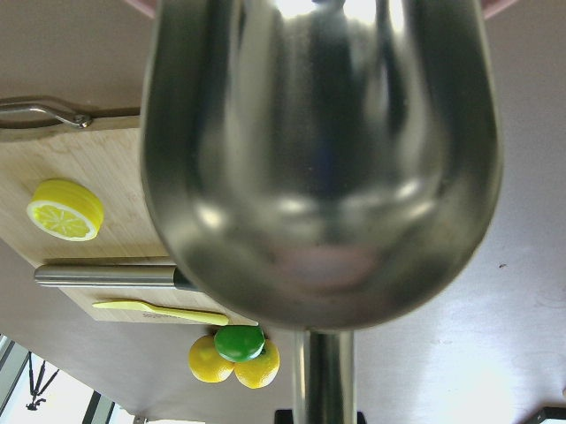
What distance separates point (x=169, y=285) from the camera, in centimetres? It's roughly 41.9 cm from the lens.
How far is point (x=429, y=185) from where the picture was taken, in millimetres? Somewhere near 112 mm.
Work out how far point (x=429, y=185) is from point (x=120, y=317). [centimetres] Roughly 54.0 cm.
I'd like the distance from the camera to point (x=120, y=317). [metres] Estimated at 0.558 m.
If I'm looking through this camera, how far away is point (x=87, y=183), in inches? 13.6 in, roughly.
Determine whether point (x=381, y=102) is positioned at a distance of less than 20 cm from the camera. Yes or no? Yes
